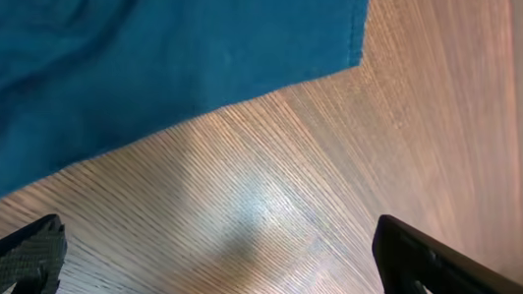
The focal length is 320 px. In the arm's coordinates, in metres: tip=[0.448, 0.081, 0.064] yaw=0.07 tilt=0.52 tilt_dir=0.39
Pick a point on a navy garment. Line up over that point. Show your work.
Navy garment: pixel (87, 39)
Where the gripper would land: (146, 145)
Gap right in the picture ≈ -0.025 m
Gap up in the picture ≈ 0.054 m
Picture right, in the arm's axes = (cos(yaw), sin(yaw)) = (cos(0.07), sin(0.07)) = (0.998, 0.070)
Picture up, in the arm's axes = (-sin(yaw), cos(yaw)) = (-0.070, 0.998)
Move = gap right × picture right + gap up × picture up = -0.025 × (0.998, 0.070) + 0.054 × (-0.070, 0.998) = (-0.029, 0.052) m
Goal = tip + move = (0.448, 0.081) + (-0.029, 0.052) = (0.419, 0.133) m
Distance to move = √((-0.029)² + 0.052²) = 0.060 m
Lined up before moving (within 0.02 m)? 0.060 ≥ 0.02, so no
